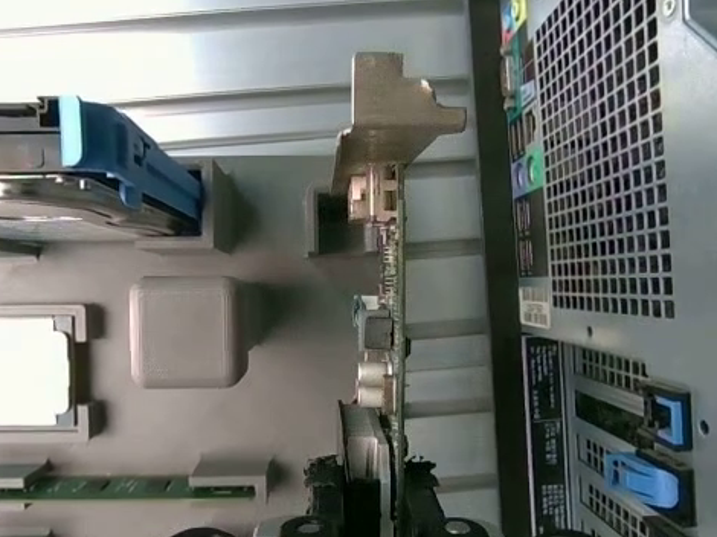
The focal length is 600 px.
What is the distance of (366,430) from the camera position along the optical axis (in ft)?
0.48

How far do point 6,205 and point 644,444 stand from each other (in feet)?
0.64

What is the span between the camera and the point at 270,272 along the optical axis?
29.2cm

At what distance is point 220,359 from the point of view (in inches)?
6.00

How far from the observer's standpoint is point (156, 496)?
0.26 m

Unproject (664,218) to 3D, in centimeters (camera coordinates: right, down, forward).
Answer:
(8.2, -1.3, 16.4)

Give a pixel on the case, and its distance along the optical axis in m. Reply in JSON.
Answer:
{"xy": [627, 211], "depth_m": 0.184}

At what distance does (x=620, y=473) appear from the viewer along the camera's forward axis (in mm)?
174

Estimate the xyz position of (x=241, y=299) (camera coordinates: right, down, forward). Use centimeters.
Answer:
(-3.1, 0.8, 15.8)

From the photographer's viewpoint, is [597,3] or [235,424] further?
[235,424]

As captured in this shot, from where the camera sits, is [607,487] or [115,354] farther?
[115,354]

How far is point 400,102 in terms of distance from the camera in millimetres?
124

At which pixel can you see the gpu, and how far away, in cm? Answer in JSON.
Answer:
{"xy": [379, 348], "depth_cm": 15.1}

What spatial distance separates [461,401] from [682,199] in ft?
0.56

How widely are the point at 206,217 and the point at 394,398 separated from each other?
13.9cm

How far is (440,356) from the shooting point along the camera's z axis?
300 millimetres

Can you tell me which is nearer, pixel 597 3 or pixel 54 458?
pixel 597 3

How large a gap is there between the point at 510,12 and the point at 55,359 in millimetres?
259

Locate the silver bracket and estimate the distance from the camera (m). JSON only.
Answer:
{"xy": [395, 107], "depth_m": 0.123}

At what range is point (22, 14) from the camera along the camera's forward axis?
29.5cm
